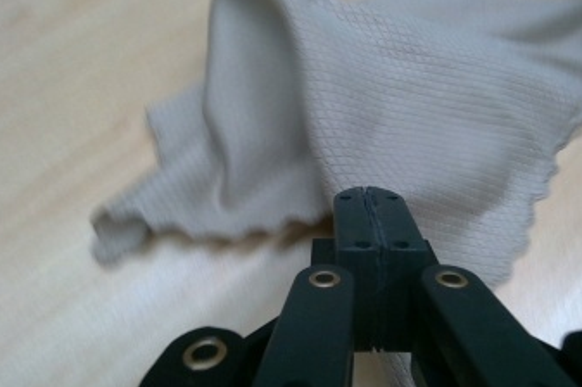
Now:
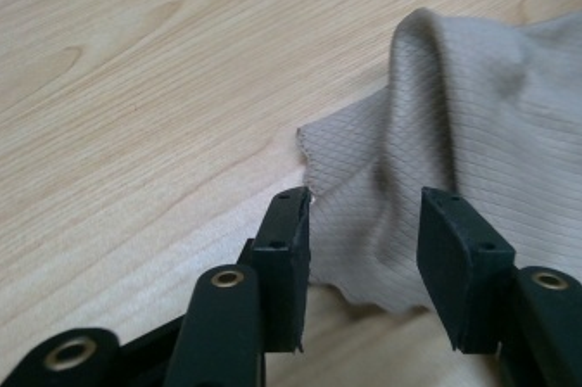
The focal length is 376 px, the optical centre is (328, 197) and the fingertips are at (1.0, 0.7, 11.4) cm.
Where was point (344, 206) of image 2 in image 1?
[185, 168]
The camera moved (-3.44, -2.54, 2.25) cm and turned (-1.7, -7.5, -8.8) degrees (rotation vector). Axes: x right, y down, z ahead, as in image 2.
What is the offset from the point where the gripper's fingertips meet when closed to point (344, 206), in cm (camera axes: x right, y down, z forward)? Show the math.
In image 1: (185, 168)
Lens distortion: small
Without the rotation = (185, 168) rotated by (1.7, 7.5, 8.8) degrees = (245, 141)
Disparity in x = 245 − 344 = -99 px
Pixels from centre = 245 − 328 = -83 px
Depth = (focal length × move right − pixels from centre × move ahead) ÷ disparity = (376 × (-3.44) − (-83) × 2.25) ÷ (-99) = (-1293.44 − (-186.75)) ÷ (-99) = -1106.69 ÷ (-99) = 11.2 cm
Right of the camera = (x − centre x) × depth ÷ focal length = (344 − 328) × 11.2 ÷ 376 = 0.5 cm
Down from the camera = (y − centre y) × depth ÷ focal length = (206 − 197) × 11.2 ÷ 376 = 0.3 cm
Offset = (right, down, depth) − fingertips = (0.5, 0.3, 11.2) − (1.0, 0.7, 11.4) = (-0.5, -0.4, -0.2) cm
Would closing now pinch that exact spot? yes
